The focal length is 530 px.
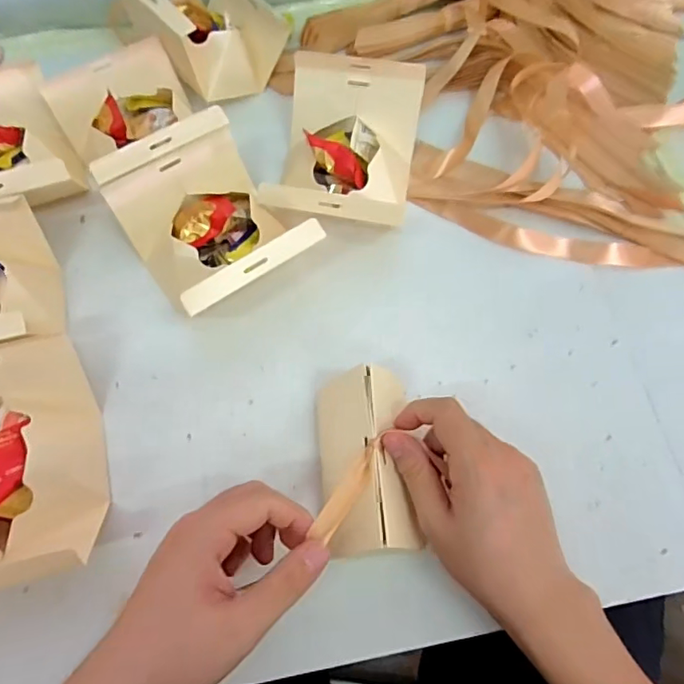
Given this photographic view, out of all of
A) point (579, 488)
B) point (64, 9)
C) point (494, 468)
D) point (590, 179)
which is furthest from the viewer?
point (64, 9)

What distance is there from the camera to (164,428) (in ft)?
1.406

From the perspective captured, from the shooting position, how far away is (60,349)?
40.6cm

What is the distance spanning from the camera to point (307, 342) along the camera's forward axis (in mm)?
461

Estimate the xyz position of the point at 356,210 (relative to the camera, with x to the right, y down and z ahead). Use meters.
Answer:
(0.012, -0.114, 0.456)

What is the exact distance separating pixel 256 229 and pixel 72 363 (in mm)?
187

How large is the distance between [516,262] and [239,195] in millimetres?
266

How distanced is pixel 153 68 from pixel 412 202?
0.992 ft

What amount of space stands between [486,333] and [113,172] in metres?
0.352

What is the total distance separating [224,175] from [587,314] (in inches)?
14.08

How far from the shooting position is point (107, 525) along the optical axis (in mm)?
395

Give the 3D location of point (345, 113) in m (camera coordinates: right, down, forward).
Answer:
(0.003, -0.226, 0.524)

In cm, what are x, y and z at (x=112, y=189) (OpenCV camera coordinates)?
(-19.8, -13.1, 45.6)

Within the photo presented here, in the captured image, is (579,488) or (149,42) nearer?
(579,488)

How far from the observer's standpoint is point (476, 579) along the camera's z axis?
0.321 m

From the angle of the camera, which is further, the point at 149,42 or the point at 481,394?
the point at 149,42

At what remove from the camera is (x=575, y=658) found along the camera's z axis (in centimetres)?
30.4

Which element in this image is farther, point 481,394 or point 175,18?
point 175,18

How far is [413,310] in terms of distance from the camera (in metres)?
0.474

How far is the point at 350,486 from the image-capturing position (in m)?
0.347

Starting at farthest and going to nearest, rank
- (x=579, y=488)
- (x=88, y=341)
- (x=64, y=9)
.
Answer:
1. (x=64, y=9)
2. (x=88, y=341)
3. (x=579, y=488)

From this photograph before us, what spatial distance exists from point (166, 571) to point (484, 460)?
195 millimetres

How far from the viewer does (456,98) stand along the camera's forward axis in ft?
1.926
